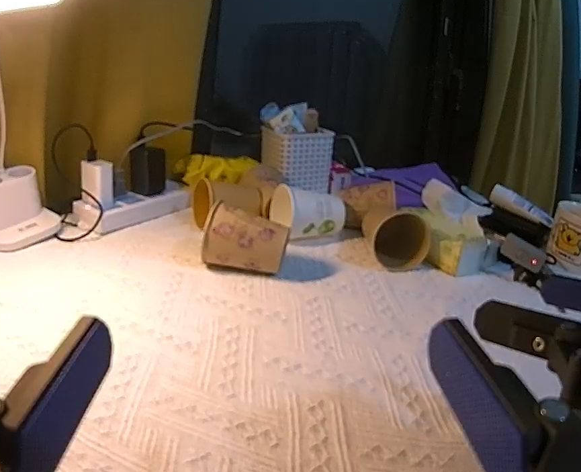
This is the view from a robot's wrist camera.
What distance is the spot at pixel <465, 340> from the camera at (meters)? 0.101 meters
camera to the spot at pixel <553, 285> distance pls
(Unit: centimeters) 21.5 centimeters
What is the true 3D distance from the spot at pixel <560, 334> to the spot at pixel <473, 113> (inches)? 45.2 inches
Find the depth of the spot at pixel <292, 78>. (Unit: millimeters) 875 millimeters
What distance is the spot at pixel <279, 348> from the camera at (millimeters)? 330 millimeters
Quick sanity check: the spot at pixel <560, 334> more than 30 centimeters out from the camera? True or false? false
